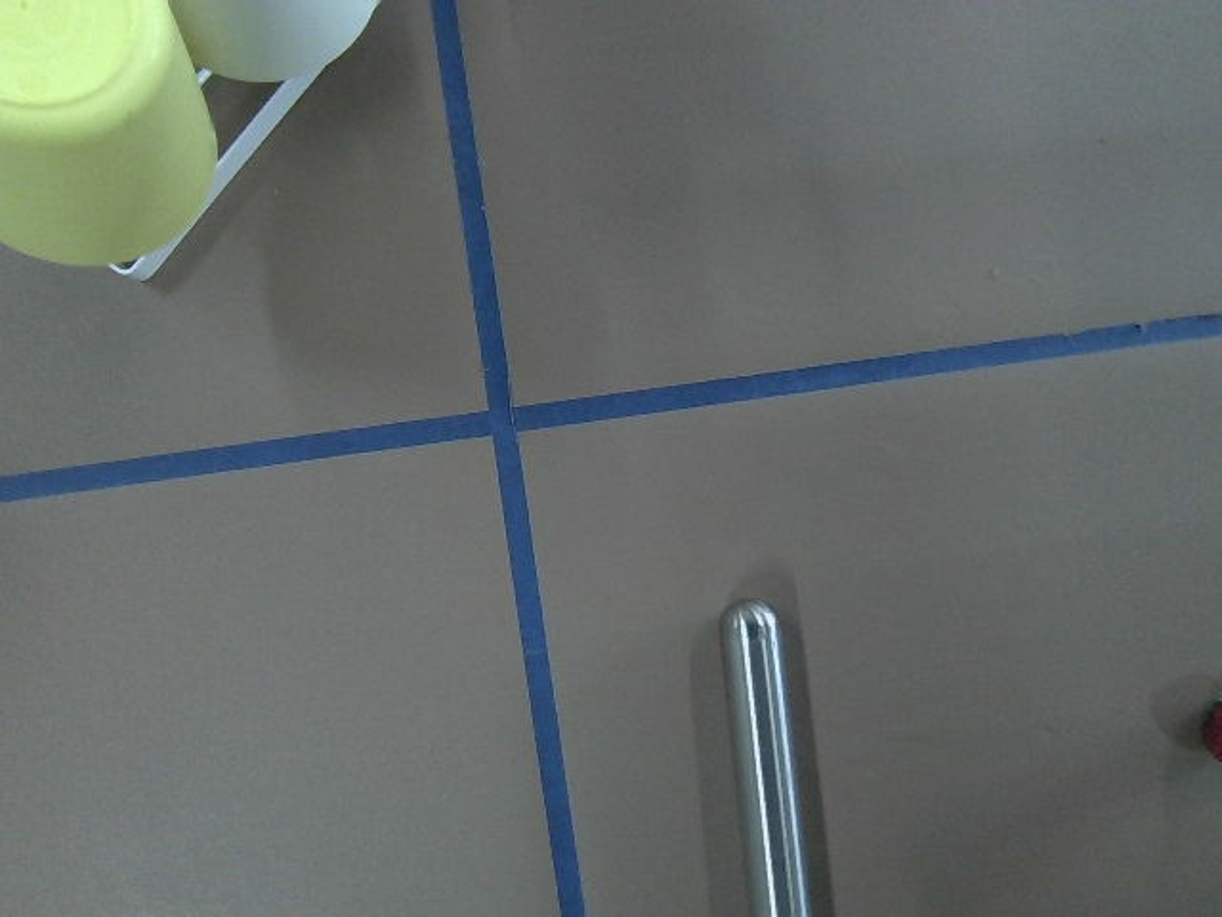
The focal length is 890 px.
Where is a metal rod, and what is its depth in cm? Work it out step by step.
Position in the image: (760, 726)
Opposite edges: (737, 763), (793, 756)
Apparent span = sqrt((793 - 737)^2 + (763 - 756)^2) = 56 px
Real span: about 2.3 cm
Distance from the camera = focal length * real span / apparent span = 890 * 2.3 / 56 = 36.6 cm
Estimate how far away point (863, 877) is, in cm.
36.7
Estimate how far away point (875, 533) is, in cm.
36.2
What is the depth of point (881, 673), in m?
0.36
